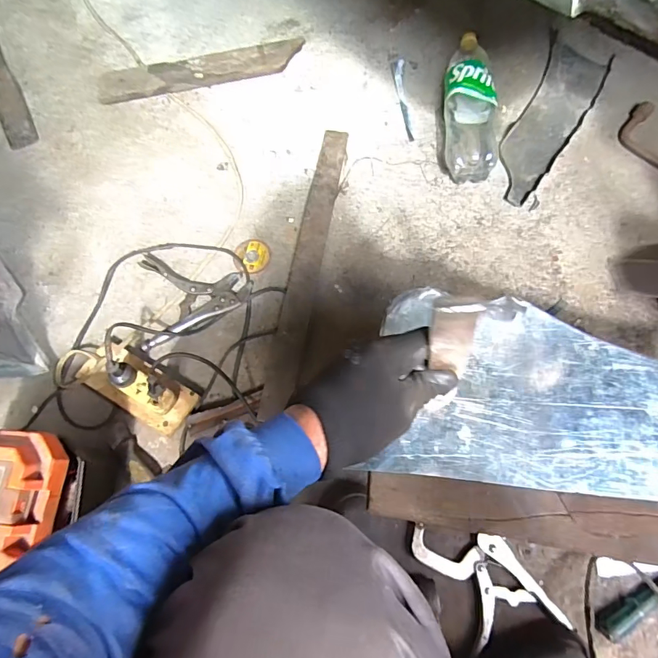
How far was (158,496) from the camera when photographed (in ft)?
0.902

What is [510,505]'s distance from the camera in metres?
0.405

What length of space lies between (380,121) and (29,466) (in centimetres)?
85.6

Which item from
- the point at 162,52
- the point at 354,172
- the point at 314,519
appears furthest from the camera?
the point at 162,52

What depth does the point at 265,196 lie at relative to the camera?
86.2 cm

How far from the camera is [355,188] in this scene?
0.862 m

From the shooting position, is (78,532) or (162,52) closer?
(78,532)

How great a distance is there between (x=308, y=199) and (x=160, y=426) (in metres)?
0.496

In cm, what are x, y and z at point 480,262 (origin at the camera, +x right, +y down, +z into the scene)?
(28.0, -12.3, 80.4)

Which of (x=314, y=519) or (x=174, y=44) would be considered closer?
(x=314, y=519)

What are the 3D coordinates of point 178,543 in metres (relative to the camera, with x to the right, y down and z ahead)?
(-0.090, 0.128, 0.261)

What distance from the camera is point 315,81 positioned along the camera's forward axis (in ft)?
3.139

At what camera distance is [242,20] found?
1.021 meters

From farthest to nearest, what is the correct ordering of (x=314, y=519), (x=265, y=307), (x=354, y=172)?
(x=354, y=172), (x=265, y=307), (x=314, y=519)

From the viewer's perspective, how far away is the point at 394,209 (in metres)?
0.848

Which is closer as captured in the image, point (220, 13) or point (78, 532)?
point (78, 532)

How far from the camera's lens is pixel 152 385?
66.7 centimetres

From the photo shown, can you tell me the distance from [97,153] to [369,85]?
0.598m

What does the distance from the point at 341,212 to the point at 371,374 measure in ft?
1.879

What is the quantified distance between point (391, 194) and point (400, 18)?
47.5 centimetres

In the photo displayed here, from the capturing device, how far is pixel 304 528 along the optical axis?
0.783ft

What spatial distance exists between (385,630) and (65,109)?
1.155 m

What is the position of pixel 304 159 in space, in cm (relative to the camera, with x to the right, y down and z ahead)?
(-5.1, -34.7, 89.2)
